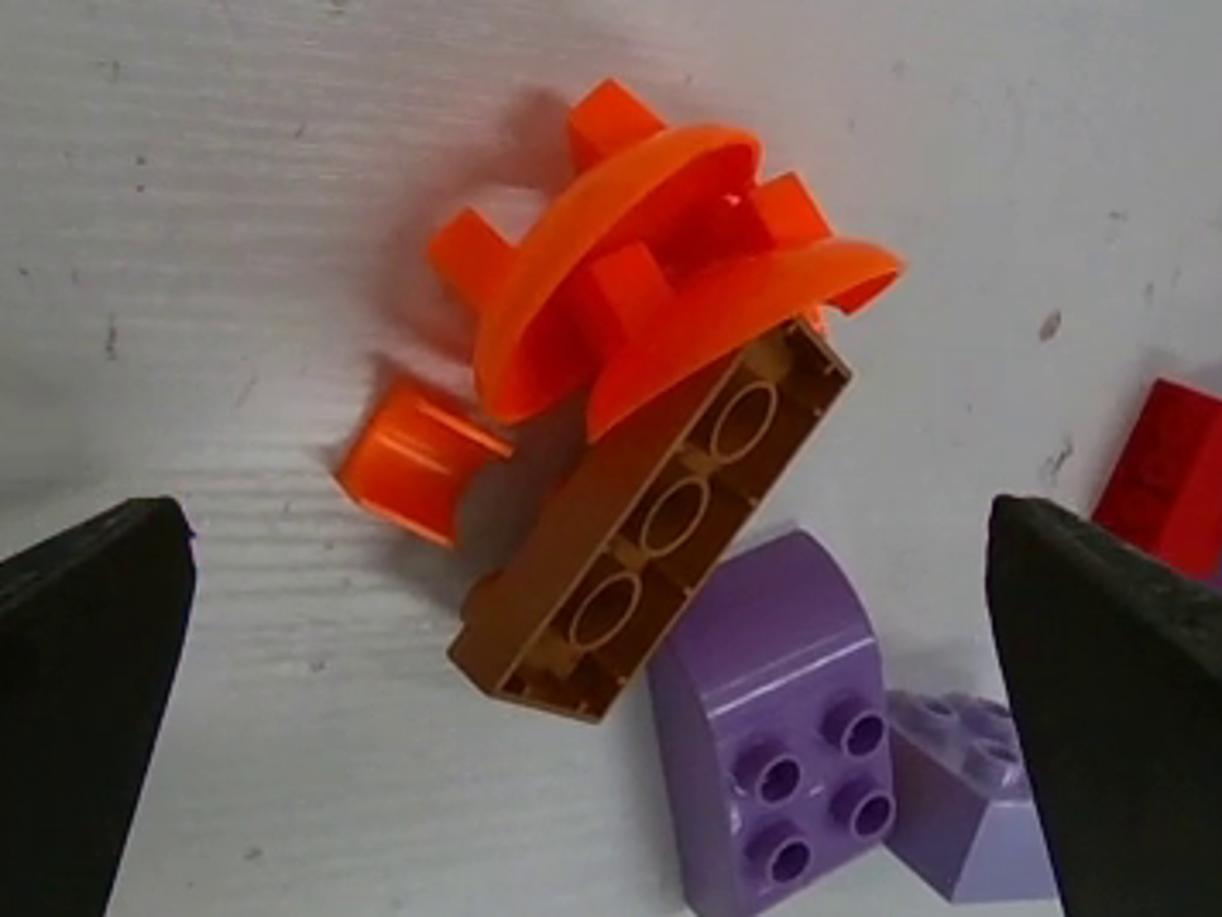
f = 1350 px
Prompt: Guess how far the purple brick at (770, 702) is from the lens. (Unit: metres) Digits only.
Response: 0.201

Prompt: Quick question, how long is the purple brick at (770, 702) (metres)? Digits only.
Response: 0.052

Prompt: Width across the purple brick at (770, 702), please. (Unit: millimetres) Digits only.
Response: 35

